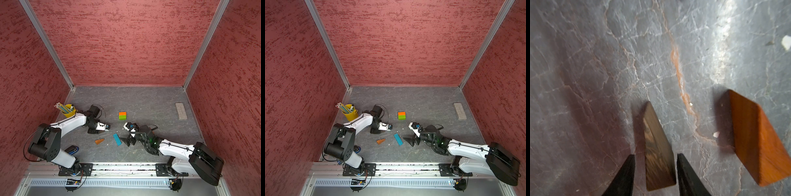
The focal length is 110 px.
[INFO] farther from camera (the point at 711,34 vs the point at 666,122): the point at 666,122
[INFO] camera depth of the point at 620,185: 6.3 cm
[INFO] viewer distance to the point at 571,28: 7.8 cm
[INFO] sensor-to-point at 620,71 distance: 8.8 cm
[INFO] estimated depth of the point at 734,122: 9.6 cm
